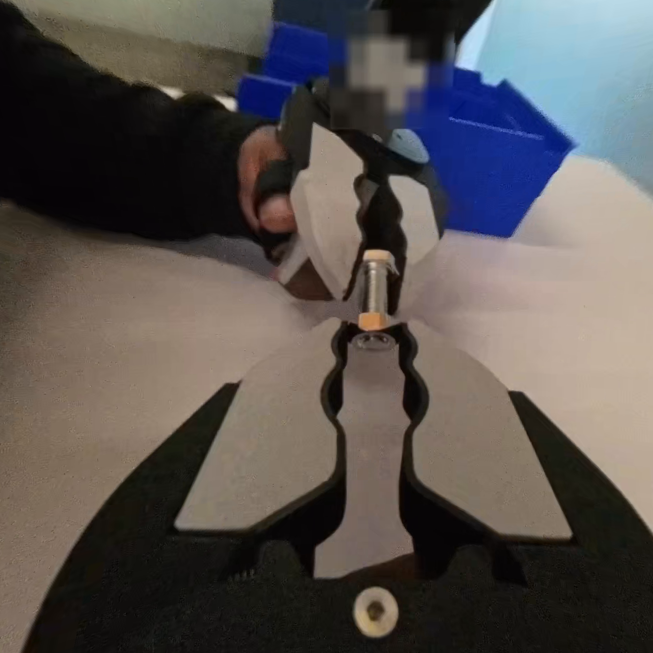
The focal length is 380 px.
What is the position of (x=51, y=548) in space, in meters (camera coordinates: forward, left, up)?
(0.163, 0.108, -0.091)

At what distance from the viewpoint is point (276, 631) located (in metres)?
0.046

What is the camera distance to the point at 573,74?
2.378 feet

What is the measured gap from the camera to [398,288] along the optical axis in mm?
149

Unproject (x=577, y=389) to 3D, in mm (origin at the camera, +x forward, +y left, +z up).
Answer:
(244, -179, -46)

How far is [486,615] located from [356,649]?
1.7 cm

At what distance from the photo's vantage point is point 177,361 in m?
0.235

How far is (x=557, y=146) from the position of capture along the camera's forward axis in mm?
329

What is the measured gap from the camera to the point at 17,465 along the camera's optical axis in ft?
0.612

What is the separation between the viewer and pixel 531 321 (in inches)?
11.51

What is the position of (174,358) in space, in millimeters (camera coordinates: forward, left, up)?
(236, 86, -21)

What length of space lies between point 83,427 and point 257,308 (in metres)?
0.119

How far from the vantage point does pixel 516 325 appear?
286 millimetres

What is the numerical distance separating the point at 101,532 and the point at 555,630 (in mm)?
68

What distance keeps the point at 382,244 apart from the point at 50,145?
0.256 meters

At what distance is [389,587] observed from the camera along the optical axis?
0.048m
